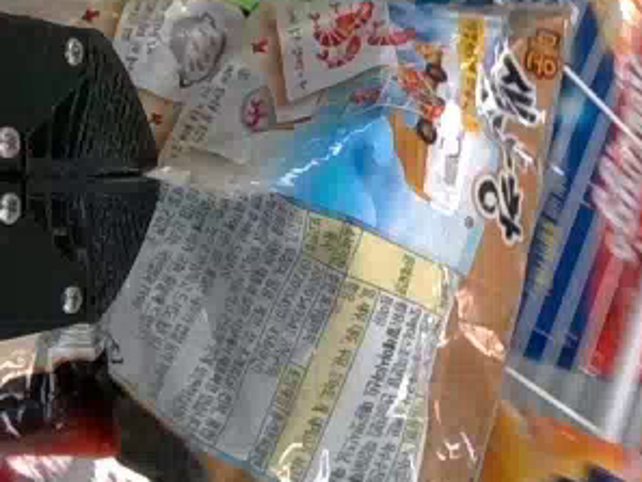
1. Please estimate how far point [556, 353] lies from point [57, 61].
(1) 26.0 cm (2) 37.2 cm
2
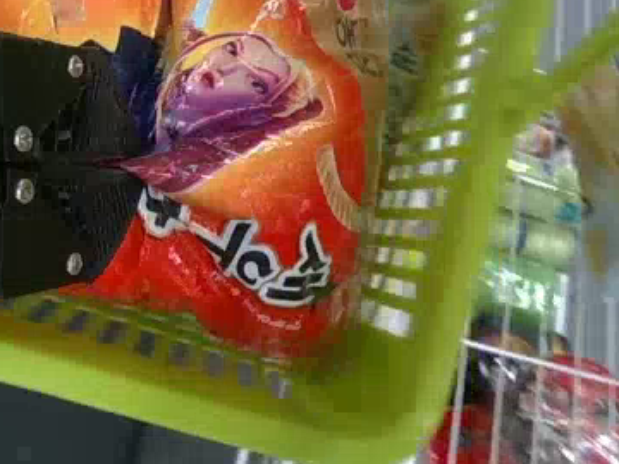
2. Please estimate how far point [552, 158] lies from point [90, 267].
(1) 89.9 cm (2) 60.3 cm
2
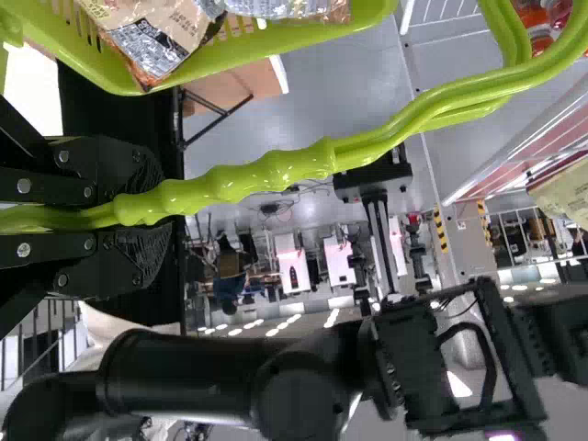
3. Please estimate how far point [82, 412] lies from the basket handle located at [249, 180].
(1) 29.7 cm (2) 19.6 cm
1
